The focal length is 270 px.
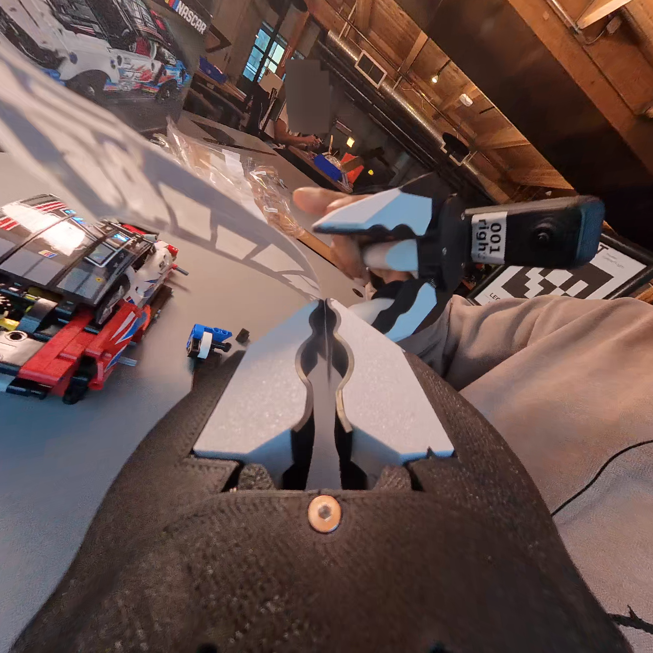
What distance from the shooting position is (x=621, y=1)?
223.3 cm

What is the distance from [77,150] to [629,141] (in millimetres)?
5037

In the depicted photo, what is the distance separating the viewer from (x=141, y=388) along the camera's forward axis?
0.700 ft

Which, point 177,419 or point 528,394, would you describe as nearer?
point 177,419

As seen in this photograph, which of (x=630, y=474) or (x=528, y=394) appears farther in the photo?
(x=528, y=394)

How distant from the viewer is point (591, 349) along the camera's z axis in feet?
0.926

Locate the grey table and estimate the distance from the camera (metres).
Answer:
(229, 275), 0.408 metres

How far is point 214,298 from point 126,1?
47.2 cm

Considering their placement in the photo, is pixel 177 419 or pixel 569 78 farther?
pixel 569 78

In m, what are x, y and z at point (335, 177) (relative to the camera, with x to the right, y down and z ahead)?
(0.090, -1.433, 2.638)

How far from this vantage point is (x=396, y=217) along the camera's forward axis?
0.165 metres

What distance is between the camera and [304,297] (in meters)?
0.506

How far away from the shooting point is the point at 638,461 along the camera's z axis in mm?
202

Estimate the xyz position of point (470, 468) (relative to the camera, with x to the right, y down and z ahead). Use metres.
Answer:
(0.032, 0.032, 0.062)

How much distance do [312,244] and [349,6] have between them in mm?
6923

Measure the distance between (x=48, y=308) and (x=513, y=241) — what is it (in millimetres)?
308

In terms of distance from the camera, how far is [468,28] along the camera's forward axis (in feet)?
9.875

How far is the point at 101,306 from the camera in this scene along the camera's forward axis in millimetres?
177
